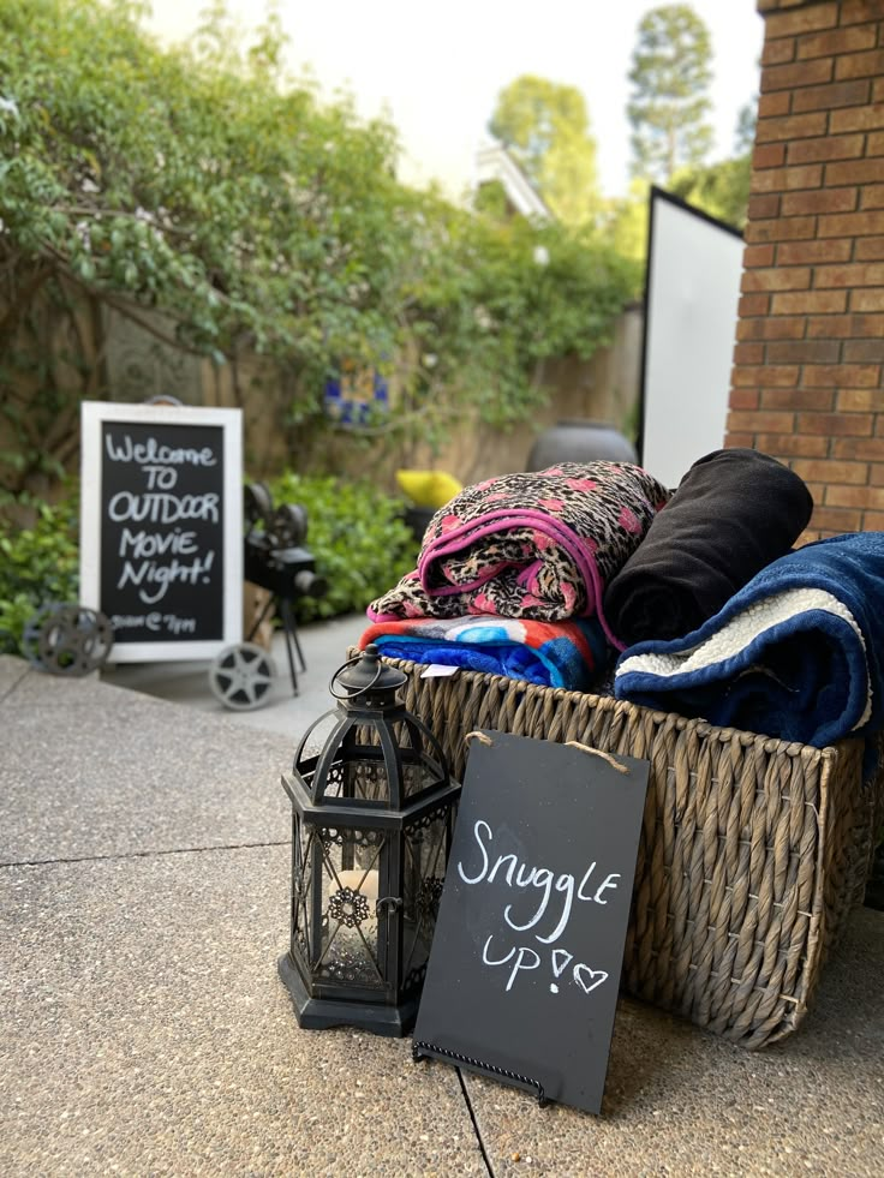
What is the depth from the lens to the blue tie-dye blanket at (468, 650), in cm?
120.0
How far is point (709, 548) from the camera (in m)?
1.165
